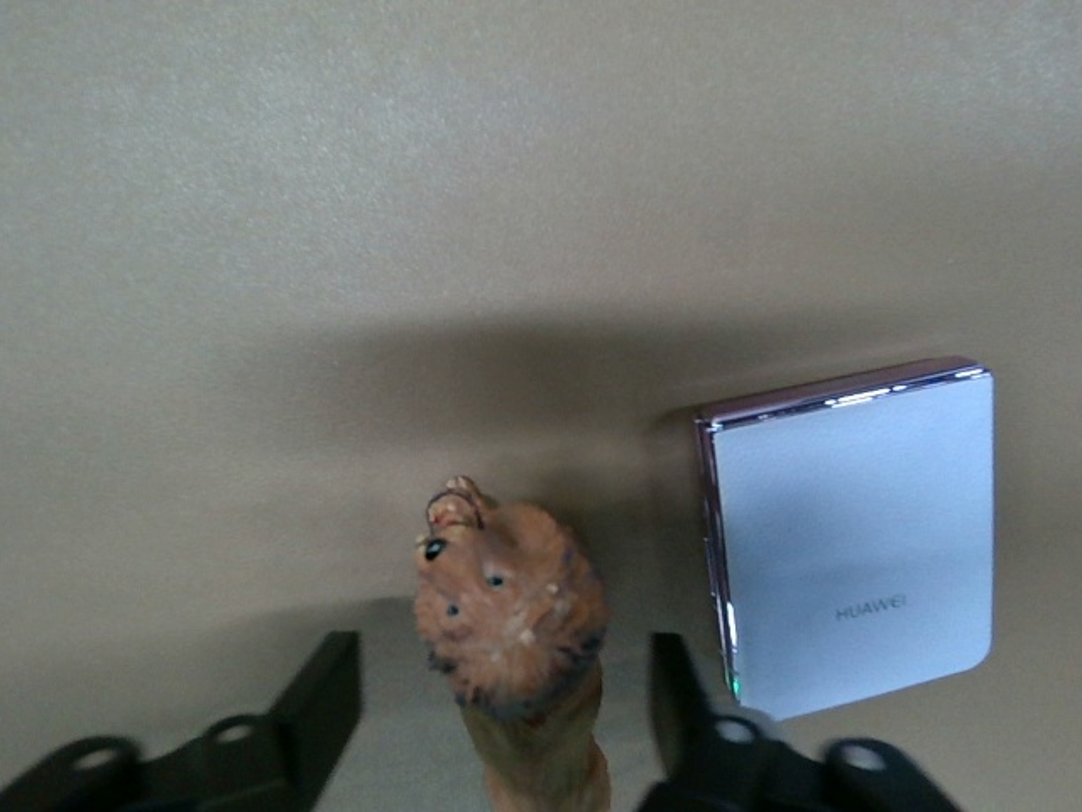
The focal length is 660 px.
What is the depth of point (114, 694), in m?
0.169
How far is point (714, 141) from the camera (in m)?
0.152
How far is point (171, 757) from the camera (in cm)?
11.2
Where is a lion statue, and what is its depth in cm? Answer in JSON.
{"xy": [508, 633], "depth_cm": 10.6}
